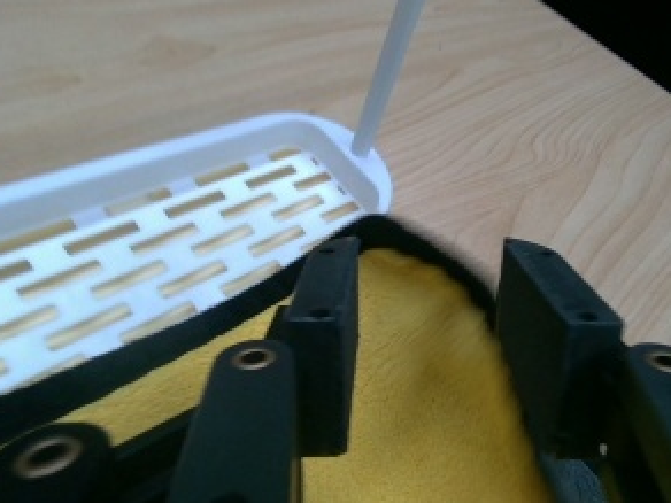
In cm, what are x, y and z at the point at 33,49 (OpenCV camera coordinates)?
(-13.3, -9.0, 23.4)

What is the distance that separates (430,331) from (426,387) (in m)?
0.02

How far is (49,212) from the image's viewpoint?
16.1 centimetres

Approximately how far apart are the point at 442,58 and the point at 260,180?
6.94 inches

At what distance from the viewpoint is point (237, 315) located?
15.7cm

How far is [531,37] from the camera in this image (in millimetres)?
357

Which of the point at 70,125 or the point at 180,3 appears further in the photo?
the point at 180,3

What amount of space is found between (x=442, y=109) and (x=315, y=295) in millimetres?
217

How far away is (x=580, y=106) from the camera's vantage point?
1.020 feet

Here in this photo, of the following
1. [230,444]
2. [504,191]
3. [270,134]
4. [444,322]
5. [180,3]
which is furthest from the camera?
[180,3]

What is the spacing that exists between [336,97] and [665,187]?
0.20 metres

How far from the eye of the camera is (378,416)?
151mm

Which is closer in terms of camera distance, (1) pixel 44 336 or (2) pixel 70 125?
(1) pixel 44 336

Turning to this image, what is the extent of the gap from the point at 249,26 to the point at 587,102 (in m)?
0.22

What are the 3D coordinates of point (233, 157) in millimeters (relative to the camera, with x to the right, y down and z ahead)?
(-38, -36, 193)

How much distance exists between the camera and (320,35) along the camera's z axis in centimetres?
29.4

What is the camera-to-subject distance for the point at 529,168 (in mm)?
257

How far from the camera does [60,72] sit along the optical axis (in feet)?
0.75

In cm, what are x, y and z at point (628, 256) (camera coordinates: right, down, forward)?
(14.4, 0.2, 23.1)

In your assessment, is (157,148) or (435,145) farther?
(435,145)

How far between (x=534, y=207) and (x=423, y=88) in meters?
0.10

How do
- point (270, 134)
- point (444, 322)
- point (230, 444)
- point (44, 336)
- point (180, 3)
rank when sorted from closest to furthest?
point (230, 444) < point (44, 336) < point (444, 322) < point (270, 134) < point (180, 3)

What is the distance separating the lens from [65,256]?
0.519ft
